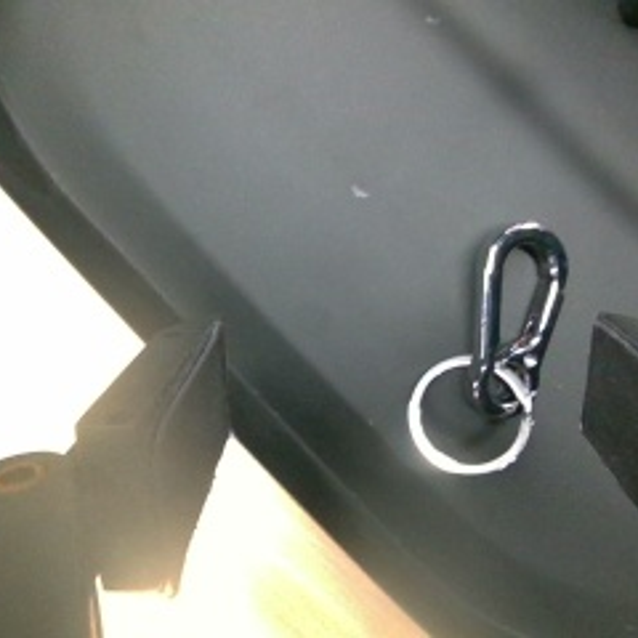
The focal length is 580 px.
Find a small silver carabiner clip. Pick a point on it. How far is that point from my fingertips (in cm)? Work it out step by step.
Where the fingertips would meet: at (400, 352), depth ~ 11.2 cm
Small silver carabiner clip: at (519, 354), depth ~ 14.8 cm
Ahead = object depth - fingertip depth = 14.8 - 11.2 = 3.6 cm
Right of the fingertips ~ 3.3 cm
Down from the fingertips ~ 0.3 cm
Total distance = sqrt(ahead**2 + right**2 + down**2) = sqrt(3.6**2 + 3.3**2 + 0.3**2) = 4.9 cm
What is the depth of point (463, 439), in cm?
15.3
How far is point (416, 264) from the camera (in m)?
0.151
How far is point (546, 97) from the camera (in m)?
0.148
